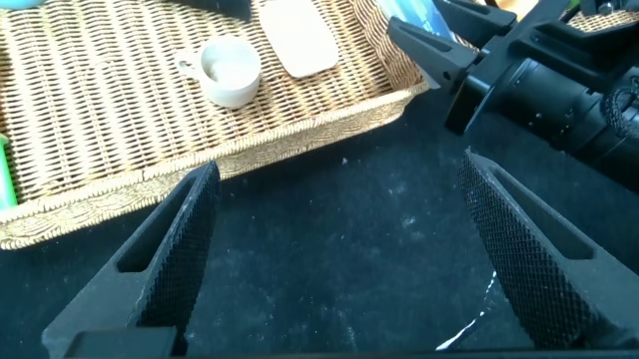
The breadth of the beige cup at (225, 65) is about 61 mm.
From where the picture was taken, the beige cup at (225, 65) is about 300 mm away.
